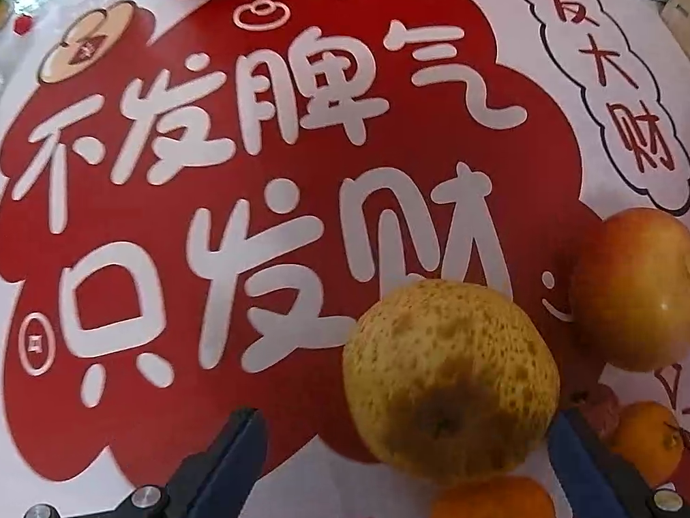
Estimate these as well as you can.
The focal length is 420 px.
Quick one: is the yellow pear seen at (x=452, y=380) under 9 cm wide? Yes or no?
yes
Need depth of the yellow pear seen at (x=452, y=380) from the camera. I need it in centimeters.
11.0 cm
